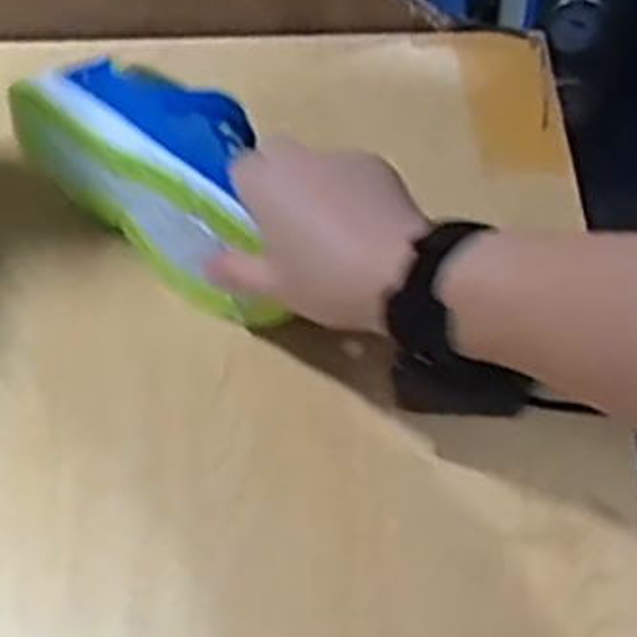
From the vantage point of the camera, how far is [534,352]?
1.533 ft

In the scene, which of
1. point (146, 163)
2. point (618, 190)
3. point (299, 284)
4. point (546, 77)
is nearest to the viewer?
point (299, 284)

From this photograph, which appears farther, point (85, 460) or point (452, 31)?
point (452, 31)

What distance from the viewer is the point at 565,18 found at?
117.8 cm

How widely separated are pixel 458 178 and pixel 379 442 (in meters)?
0.203

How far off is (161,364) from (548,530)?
0.755 ft

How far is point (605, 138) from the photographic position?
1.415 metres

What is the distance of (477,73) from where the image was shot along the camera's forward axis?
772mm

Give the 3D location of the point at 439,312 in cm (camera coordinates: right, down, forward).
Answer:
(5.3, -0.3, 48.8)

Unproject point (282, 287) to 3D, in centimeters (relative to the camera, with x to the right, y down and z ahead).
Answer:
(-1.8, -1.5, 56.2)

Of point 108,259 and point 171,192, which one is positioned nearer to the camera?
point 171,192

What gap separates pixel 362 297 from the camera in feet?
1.683

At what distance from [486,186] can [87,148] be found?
24.5 cm

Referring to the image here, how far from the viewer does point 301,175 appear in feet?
1.868

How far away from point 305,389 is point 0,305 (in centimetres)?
18.7

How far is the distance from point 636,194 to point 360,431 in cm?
97.8

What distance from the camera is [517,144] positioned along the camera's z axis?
72.6cm

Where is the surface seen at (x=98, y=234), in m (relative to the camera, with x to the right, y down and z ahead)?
(-0.132, -0.051, 0.676)

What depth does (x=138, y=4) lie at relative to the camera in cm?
79.2

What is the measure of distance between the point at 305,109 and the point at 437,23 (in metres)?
0.140

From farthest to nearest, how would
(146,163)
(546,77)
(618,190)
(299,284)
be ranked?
(618,190)
(546,77)
(146,163)
(299,284)

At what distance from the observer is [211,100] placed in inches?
26.80

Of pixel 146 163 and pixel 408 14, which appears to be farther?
pixel 408 14
